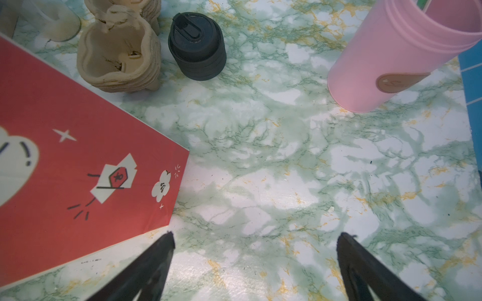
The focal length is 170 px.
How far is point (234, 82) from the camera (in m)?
0.30
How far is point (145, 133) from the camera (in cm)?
16.2
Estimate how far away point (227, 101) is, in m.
0.30
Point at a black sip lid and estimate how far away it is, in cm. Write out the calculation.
Pixel: (196, 41)
Edge pixels: (170, 50), (223, 41)
Size in the image = sqrt((223 - 170)**2 + (50 - 41)**2) = 54 px
Physical size ~ 8.7 cm
Distance from the camera = focal length * physical size / size in the image = 170 * 8.7 / 54 = 27.4 cm
